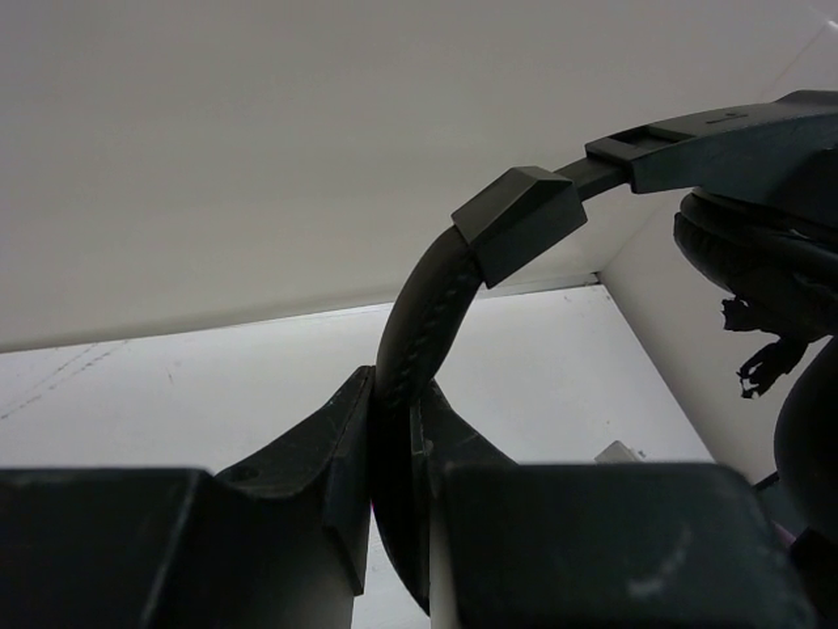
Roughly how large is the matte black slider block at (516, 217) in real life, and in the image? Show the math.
Physical size ≈ 2.3 cm
Endpoints: (472, 248), (570, 180)
Apparent size = √((570 − 472)² + (248 − 180)²) = 119 px
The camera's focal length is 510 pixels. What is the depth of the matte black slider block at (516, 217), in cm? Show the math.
Depth = focal length × physical size ÷ apparent size = 510 × 2.3 ÷ 119 = 9.9 cm
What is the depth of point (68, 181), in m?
0.46
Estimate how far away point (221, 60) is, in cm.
42.4
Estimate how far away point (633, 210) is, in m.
0.91
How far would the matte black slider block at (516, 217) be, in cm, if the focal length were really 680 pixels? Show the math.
Depth = focal length × physical size ÷ apparent size = 680 × 2.3 ÷ 119 = 13.1 cm
